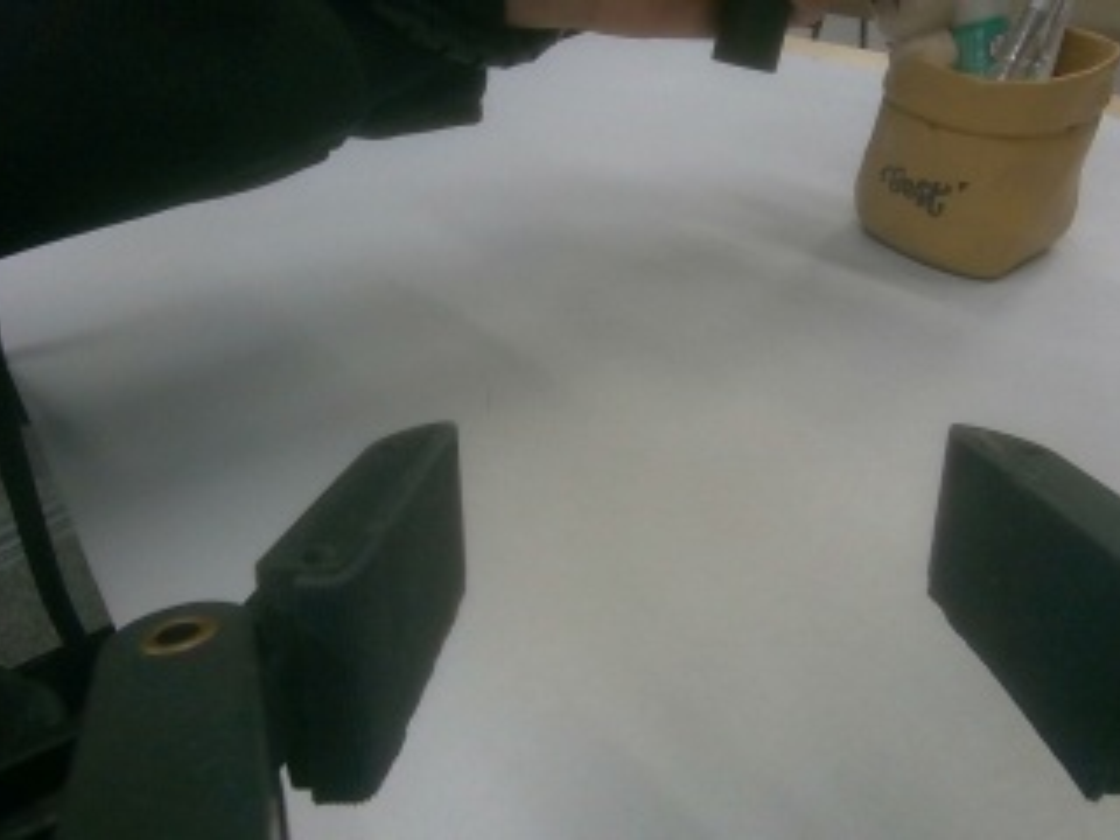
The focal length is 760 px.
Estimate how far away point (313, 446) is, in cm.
25.8
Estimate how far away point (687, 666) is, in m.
0.18
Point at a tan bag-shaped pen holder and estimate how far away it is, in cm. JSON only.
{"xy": [978, 148], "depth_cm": 26.8}
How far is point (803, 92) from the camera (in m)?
0.48
